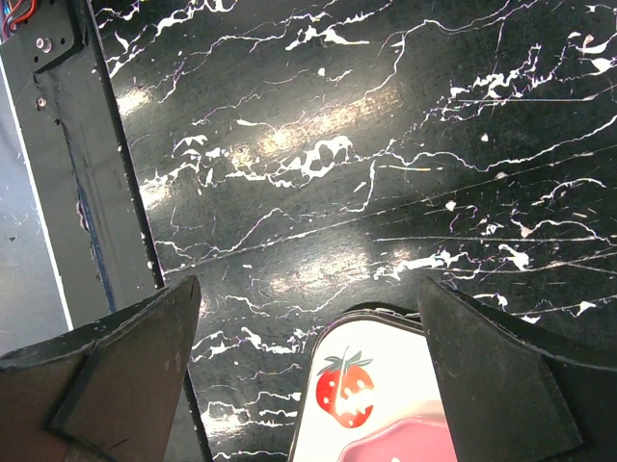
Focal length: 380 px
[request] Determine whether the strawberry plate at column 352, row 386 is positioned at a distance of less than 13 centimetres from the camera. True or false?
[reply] False.
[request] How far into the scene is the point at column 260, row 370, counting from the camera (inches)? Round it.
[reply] ~13 inches.
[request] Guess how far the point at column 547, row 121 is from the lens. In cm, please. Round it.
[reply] ~23 centimetres.
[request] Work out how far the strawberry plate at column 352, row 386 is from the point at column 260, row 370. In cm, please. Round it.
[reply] ~8 centimetres.
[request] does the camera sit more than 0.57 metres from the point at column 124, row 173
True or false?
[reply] False.
